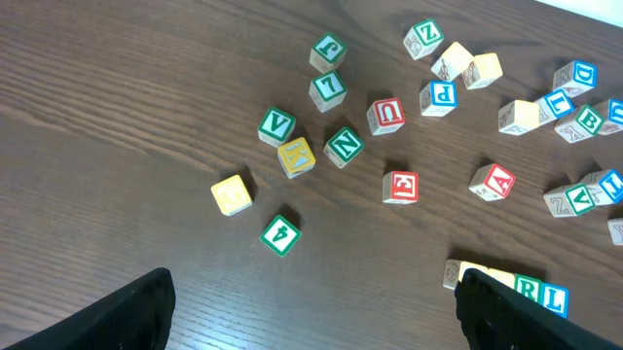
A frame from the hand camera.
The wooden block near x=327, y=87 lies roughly 0.28 metres from the fingertips.
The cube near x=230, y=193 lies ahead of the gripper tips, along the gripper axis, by 0.20 metres.
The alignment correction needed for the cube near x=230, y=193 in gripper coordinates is 0.08 metres left and 0.08 metres down.
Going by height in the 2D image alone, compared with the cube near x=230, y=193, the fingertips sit lower.
